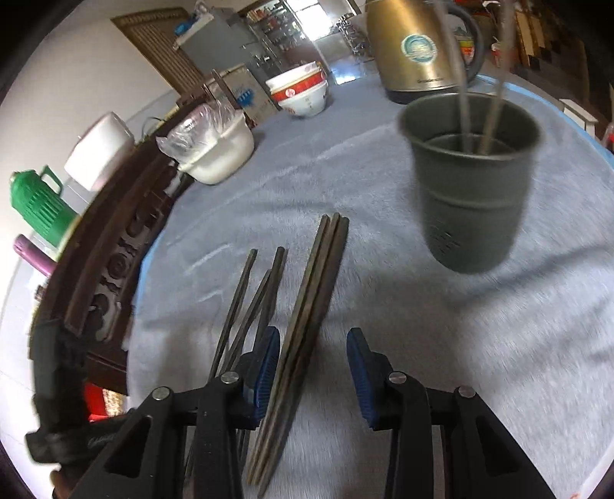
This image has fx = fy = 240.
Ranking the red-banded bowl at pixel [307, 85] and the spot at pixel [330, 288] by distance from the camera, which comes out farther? red-banded bowl at pixel [307, 85]
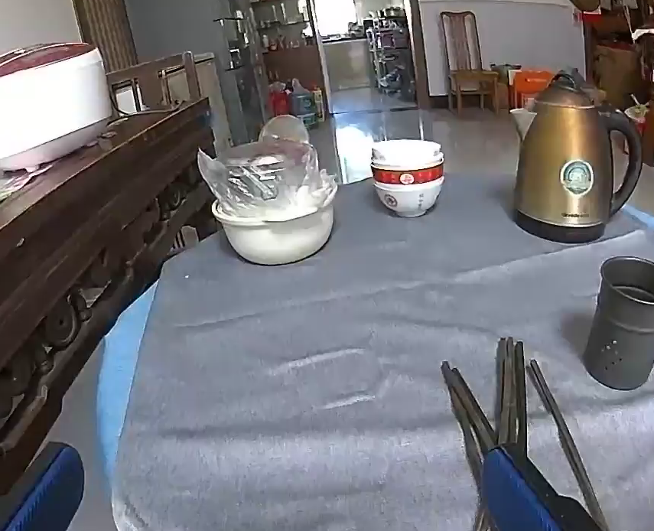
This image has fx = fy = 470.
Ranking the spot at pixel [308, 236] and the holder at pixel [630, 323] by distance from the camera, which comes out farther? spot at pixel [308, 236]
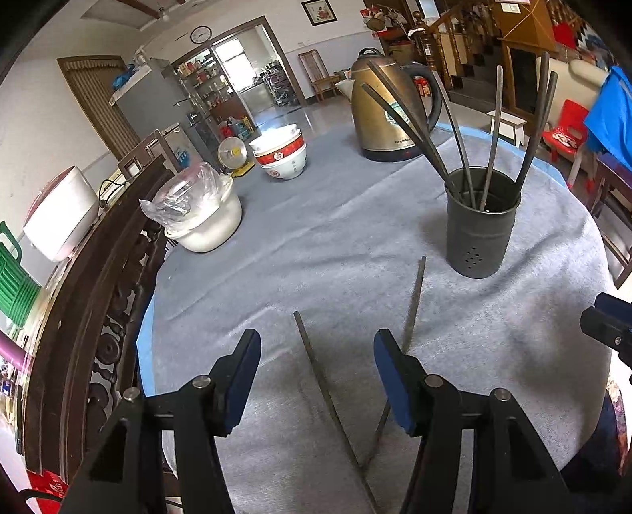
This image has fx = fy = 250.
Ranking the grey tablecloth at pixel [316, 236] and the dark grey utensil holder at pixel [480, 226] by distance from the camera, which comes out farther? grey tablecloth
